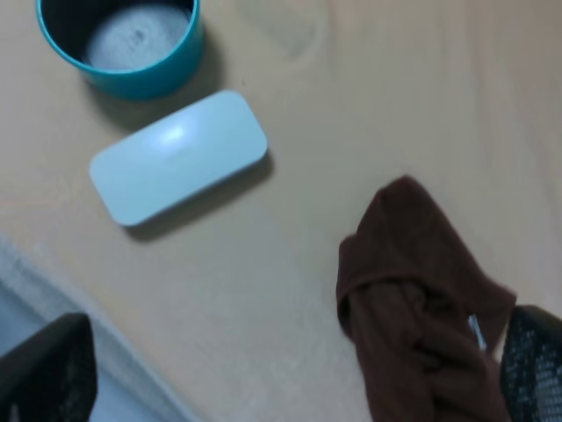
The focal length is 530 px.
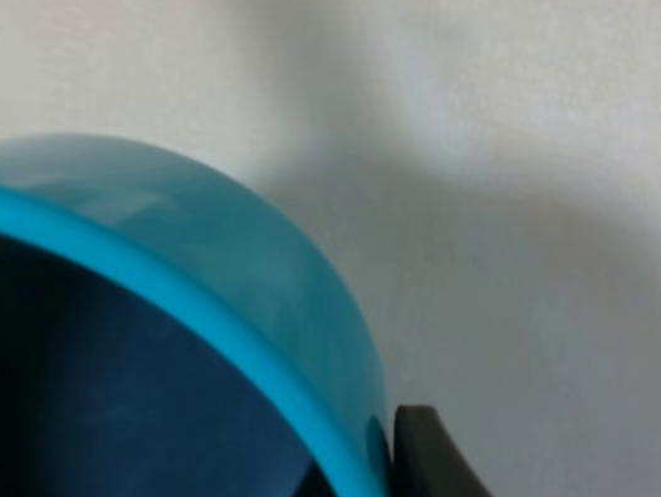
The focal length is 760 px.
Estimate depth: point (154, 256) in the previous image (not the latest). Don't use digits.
sixteen inches
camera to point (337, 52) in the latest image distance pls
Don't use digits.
seven inches
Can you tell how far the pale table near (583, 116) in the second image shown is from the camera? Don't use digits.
seven inches
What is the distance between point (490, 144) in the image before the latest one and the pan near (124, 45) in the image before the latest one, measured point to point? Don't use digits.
twelve inches
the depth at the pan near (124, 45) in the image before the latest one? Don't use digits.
seventeen inches
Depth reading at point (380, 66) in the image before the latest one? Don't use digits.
eighteen inches
